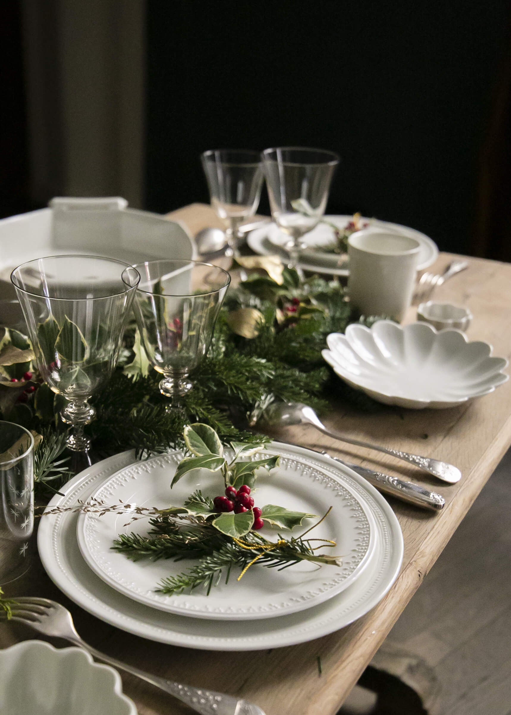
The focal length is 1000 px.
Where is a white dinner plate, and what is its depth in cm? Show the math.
Pixel: (212, 631)
Endpoints: (43, 565), (386, 590)
Apparent size = √((386 − 43)² + (590 − 565)²) = 344 px
True size ≈ 23.4 cm
Depth = focal length × true size ÷ apparent size = 1000 × 23.4 ÷ 344 = 68.0 cm
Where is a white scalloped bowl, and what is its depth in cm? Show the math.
Pixel: (413, 365)
Endpoints: (322, 353), (508, 377)
Apparent size = √((508 − 322)² + (377 − 353)²) = 188 px
True size ≈ 19.0 cm
Depth = focal length × true size ÷ apparent size = 1000 × 19.0 ÷ 188 = 101.1 cm
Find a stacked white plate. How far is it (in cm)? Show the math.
Pixel: (258, 588)
Endpoints: (41, 551), (401, 557)
Apparent size = √((401 − 41)² + (557 − 551)²) = 360 px
True size ≈ 25.3 cm
Depth = focal length × true size ÷ apparent size = 1000 × 25.3 ÷ 360 = 70.3 cm
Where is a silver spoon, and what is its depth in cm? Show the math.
Pixel: (311, 418)
Endpoints: (267, 408), (460, 477)
Apparent size = √((460 − 267)² + (477 − 408)²) = 205 px
True size ≈ 18.5 cm
Depth = focal length × true size ÷ apparent size = 1000 × 18.5 ÷ 205 = 90.2 cm
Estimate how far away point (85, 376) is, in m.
0.785
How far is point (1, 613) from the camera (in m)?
0.681
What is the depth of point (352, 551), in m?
0.719
